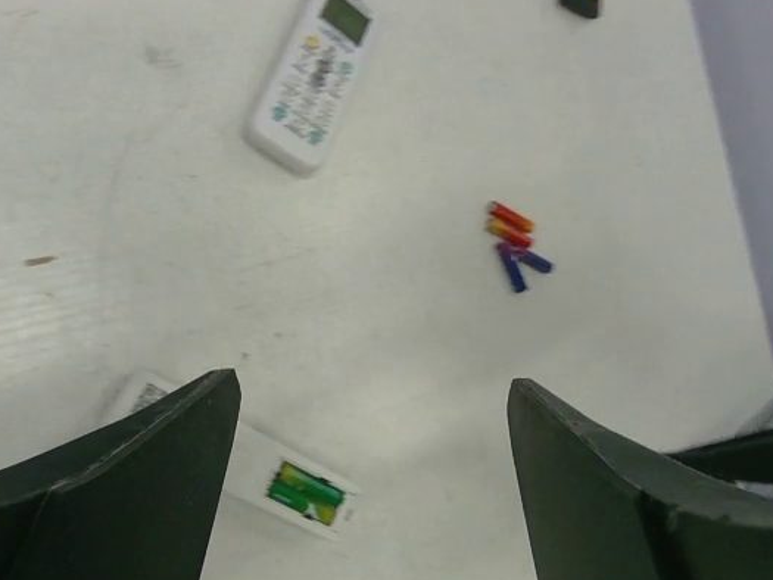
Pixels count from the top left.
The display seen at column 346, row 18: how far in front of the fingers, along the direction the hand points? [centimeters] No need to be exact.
30
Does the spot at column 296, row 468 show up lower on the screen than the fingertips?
yes
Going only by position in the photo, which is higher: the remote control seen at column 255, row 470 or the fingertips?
the fingertips
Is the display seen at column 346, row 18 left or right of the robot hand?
left
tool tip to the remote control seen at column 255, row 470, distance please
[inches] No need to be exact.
7
